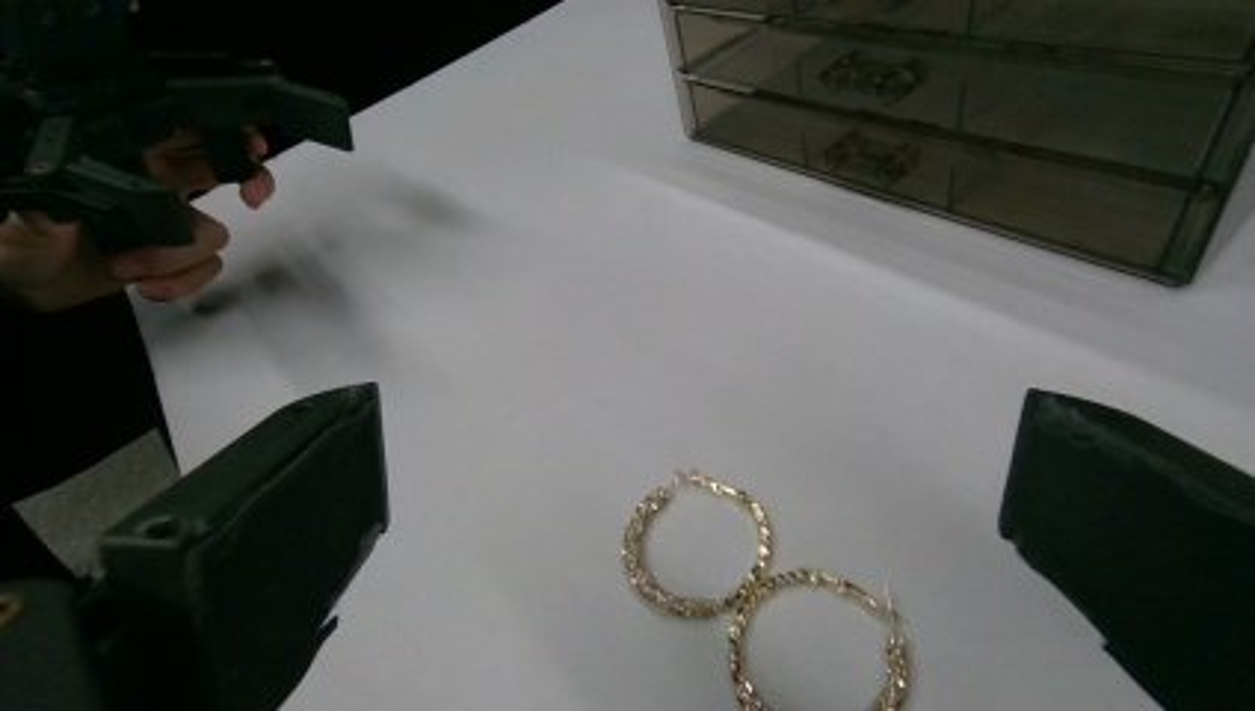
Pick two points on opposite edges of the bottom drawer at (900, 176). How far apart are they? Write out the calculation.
Physical span ≈ 22.6 cm
Endpoints: (690, 134), (1209, 238)
Apparent span = √((1209 − 690)² + (238 − 134)²) = 529 px
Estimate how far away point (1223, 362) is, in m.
0.182
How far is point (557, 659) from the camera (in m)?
0.177
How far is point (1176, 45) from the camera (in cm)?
16.8
